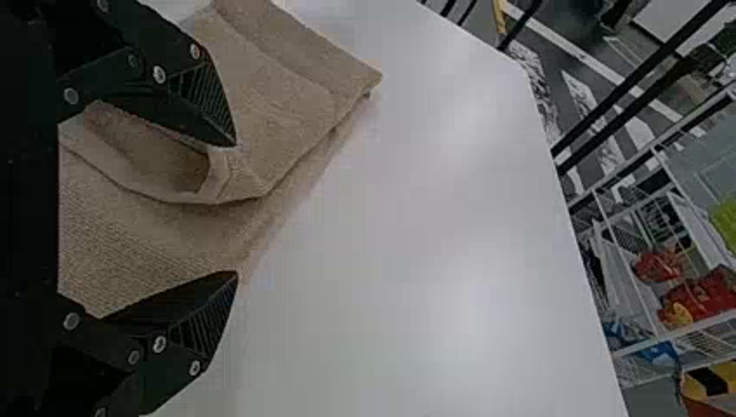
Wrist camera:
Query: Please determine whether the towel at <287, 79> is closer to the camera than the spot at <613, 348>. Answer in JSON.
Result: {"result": true}
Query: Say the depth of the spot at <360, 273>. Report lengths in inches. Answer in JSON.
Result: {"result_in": 11.0}
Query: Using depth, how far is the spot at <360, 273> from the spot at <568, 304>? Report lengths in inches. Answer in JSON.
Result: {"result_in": 8.8}
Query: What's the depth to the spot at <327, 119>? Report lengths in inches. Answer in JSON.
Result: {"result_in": 13.3}
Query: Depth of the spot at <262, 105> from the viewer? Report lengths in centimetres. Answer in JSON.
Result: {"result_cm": 32.0}
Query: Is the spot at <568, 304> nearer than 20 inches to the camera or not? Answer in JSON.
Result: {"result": true}
